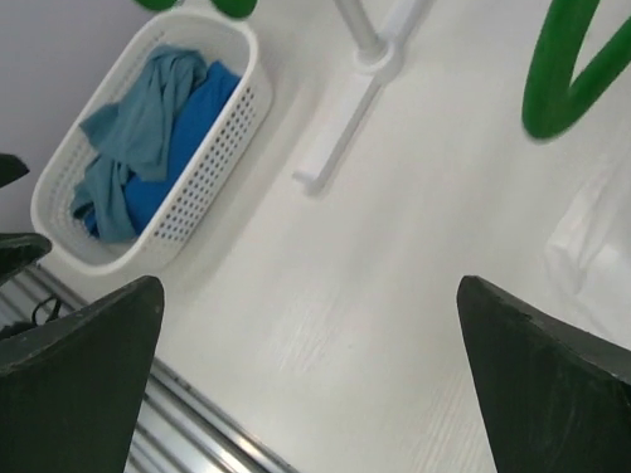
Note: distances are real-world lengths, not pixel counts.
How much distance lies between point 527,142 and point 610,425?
1.501ft

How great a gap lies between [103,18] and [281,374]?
0.647 meters

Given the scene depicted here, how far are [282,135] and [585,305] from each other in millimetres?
387

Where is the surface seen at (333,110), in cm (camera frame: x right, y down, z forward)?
(2.1, -14.9, 57.5)

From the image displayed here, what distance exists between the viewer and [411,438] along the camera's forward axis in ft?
1.453

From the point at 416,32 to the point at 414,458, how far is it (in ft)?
1.531

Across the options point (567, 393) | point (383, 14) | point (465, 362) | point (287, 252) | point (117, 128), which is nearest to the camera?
point (567, 393)

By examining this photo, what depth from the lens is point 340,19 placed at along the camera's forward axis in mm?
643

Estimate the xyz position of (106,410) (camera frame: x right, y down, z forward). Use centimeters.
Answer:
(-4.6, 3.9, 11.1)

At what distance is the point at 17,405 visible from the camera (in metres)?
0.078

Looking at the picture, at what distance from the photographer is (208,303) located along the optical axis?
1.921ft

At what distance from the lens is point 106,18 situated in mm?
792

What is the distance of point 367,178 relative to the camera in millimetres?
547

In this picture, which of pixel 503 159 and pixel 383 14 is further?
pixel 383 14

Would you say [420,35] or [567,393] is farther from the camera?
[420,35]

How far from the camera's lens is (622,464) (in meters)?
0.071

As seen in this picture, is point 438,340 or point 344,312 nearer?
point 438,340

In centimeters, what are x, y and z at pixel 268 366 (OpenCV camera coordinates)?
(-4.9, 13.7, 52.5)

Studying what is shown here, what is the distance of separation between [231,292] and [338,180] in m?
0.179

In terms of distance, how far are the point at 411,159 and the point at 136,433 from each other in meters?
0.436

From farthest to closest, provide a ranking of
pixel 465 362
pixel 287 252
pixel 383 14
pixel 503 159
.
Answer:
pixel 383 14
pixel 287 252
pixel 503 159
pixel 465 362

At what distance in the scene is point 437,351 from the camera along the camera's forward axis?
456 mm

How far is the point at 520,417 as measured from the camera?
106mm
